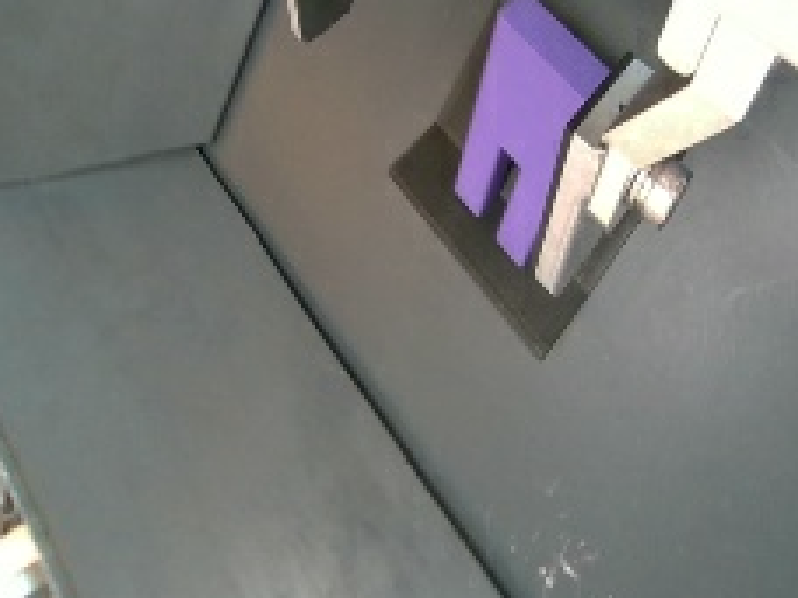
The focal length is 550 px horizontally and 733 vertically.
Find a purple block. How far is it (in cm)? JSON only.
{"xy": [540, 75], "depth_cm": 23.3}
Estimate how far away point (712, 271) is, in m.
0.275
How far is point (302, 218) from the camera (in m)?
0.410
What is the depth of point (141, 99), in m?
0.424
